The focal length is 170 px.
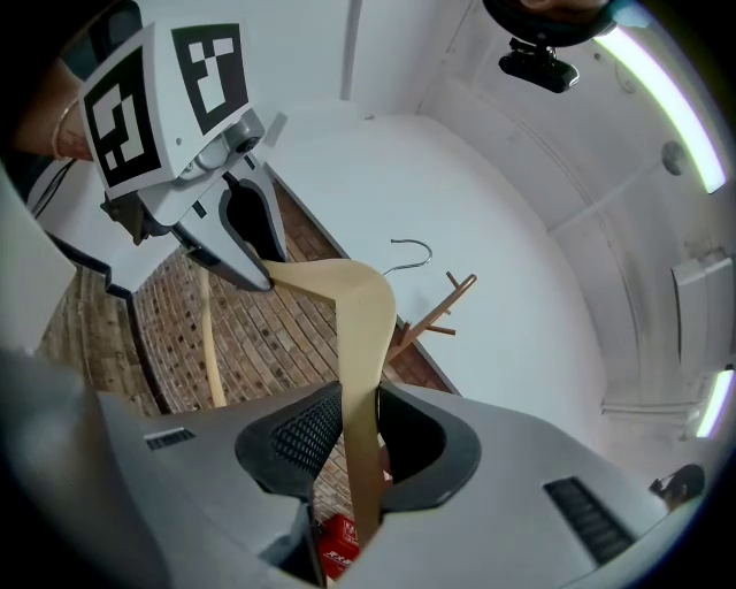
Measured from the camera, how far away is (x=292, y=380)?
722mm

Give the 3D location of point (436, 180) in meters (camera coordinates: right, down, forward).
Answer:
(0.443, -0.741, 0.958)

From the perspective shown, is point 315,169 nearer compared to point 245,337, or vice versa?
point 245,337

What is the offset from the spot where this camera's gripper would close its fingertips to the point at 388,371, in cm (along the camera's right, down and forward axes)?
(10.6, 31.9, 69.7)

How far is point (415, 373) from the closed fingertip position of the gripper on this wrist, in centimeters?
82.6

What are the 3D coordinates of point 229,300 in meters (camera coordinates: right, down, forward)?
(-0.713, 0.031, 0.757)

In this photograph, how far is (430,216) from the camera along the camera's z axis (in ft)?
2.873

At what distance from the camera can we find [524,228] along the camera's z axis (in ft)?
3.210

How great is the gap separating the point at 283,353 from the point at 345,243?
0.594 m

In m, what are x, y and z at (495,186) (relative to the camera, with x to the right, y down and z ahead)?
(0.984, -0.835, 1.035)

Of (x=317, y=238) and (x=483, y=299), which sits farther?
(x=317, y=238)

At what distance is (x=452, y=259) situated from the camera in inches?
32.52

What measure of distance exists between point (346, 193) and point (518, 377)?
54.25 inches

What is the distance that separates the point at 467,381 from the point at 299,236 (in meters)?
1.141

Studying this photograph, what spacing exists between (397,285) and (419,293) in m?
0.107

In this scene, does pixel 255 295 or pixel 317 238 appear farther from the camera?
pixel 317 238

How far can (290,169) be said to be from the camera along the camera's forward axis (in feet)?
2.837

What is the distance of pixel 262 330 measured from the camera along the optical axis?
754 mm

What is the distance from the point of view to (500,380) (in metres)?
0.709

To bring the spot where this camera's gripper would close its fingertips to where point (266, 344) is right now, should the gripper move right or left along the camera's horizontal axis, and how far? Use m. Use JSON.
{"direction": "left", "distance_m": 0.476}

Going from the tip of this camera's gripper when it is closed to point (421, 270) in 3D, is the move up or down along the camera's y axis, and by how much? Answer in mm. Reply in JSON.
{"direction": "up", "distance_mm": 166}

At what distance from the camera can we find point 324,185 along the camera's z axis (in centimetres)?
85.4

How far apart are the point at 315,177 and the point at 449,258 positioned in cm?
86.2

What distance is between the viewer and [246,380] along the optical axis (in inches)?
26.96

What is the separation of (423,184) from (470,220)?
0.360m
